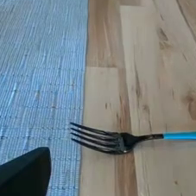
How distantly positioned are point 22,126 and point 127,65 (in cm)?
13.1

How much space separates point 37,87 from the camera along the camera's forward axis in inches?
11.00

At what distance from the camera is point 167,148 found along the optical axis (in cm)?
23.0

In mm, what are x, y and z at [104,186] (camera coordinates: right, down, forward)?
(5, 65, 205)

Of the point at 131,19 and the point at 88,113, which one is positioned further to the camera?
the point at 131,19

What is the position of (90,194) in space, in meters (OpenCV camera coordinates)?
(-0.005, 0.070, 0.200)

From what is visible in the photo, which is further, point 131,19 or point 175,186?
point 131,19

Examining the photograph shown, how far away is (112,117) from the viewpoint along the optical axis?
25.4cm

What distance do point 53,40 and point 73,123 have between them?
0.433ft

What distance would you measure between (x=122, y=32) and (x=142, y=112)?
139 mm

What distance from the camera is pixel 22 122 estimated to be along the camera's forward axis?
246mm

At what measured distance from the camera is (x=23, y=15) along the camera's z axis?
0.376 meters

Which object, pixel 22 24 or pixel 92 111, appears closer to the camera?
pixel 92 111

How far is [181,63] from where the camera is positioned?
317 mm

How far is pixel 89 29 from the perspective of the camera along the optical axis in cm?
35.8

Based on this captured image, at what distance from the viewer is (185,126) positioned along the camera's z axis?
0.248 meters

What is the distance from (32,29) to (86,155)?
7.64 inches
